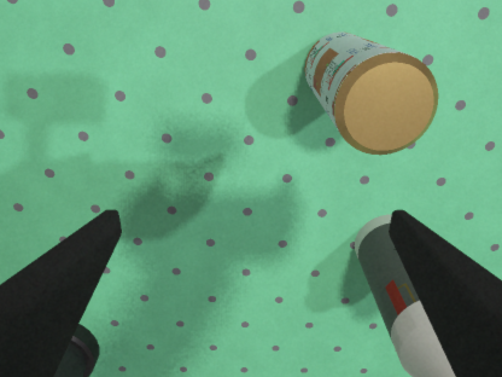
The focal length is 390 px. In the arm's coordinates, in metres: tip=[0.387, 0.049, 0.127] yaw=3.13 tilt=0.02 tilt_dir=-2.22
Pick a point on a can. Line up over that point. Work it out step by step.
Can: pixel (372, 92)
Going straight down, the gripper lands at: (253, 95)
Offset right in the image: about 0.059 m
Offset up in the image: about 0.032 m
Image right, in the arm's axes = (cos(yaw), sin(yaw)) = (cos(3.13), sin(3.13)) = (-1.000, 0.012)
Image up, in the arm's axes = (-sin(yaw), cos(yaw)) = (-0.012, -1.000)
Move = offset right * image right + offset up * image up = 0.059 * (-1.000, 0.012) + 0.032 * (-0.012, -1.000) = (-0.059, -0.031) m
New position = tip + move = (0.387, 0.049) + (-0.059, -0.031) = (0.328, 0.018) m
Length of the move = sqrt((-0.059)^2 + (-0.031)^2) = 0.067 m
Lined up already (within 0.02 m)? 0.067 >= 0.02, so no
